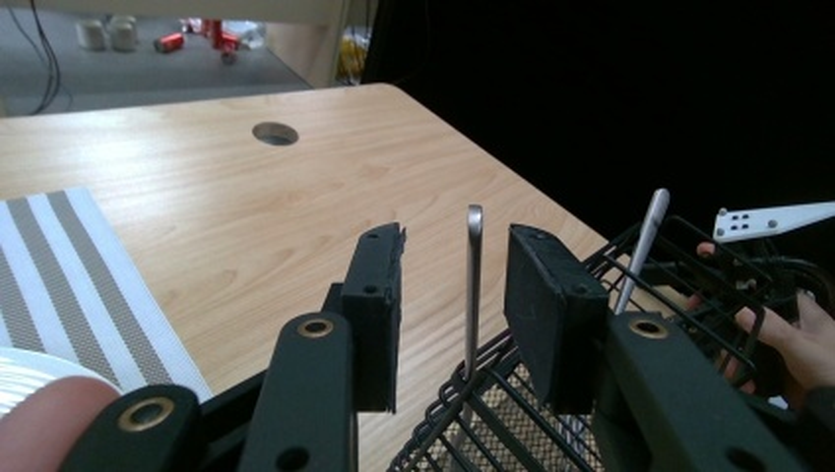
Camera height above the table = 26cm
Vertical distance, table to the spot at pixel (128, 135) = 0cm
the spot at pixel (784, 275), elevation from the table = 11cm
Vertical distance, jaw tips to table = 18cm
